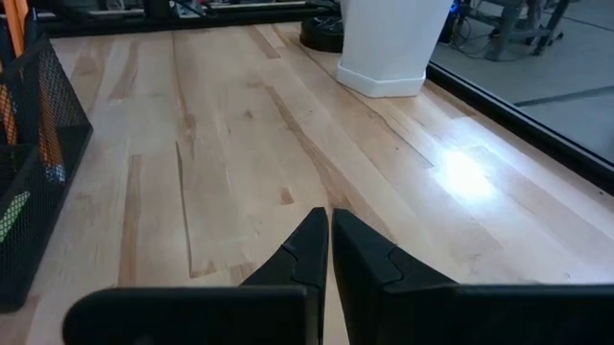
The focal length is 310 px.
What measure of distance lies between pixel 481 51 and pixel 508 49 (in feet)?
0.98

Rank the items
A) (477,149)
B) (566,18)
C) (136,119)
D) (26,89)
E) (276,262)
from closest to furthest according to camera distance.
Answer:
1. (276,262)
2. (26,89)
3. (477,149)
4. (136,119)
5. (566,18)

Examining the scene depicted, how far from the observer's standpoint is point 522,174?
291mm

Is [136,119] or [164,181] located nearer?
[164,181]

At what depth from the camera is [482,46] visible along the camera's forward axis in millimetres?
2808

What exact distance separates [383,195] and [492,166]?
0.12m

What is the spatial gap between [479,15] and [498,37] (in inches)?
15.98

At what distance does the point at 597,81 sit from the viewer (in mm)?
2243

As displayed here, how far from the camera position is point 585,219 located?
0.25 meters

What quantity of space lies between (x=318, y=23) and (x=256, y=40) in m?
0.12

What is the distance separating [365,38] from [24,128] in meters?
0.34

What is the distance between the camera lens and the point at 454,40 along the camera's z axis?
2.94 m

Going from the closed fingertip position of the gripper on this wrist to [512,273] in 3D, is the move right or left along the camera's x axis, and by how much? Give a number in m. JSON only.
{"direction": "right", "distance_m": 0.130}

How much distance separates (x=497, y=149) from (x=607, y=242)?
12.1cm

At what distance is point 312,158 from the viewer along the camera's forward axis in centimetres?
30.1

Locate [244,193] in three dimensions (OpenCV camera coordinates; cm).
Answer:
(-5.1, 1.9, 26.2)

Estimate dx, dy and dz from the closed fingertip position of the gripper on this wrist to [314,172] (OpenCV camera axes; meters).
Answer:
(-0.003, -0.016, 0.175)

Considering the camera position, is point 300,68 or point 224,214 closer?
point 224,214

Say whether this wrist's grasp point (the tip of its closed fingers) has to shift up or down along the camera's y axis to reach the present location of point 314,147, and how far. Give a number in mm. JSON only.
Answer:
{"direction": "up", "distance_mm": 42}

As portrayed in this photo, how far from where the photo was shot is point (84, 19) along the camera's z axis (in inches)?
22.73

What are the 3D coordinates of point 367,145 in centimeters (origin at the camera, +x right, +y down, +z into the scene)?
(6.4, -2.6, 32.2)

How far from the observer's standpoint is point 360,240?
79 millimetres

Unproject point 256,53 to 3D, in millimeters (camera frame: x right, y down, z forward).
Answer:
(-82, -198, 523)

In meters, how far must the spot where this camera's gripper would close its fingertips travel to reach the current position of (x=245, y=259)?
0.12

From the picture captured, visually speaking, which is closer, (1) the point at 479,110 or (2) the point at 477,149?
(2) the point at 477,149

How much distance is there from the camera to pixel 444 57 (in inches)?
102.39

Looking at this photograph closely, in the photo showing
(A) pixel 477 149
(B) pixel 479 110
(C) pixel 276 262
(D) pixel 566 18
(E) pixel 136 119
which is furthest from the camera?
(D) pixel 566 18
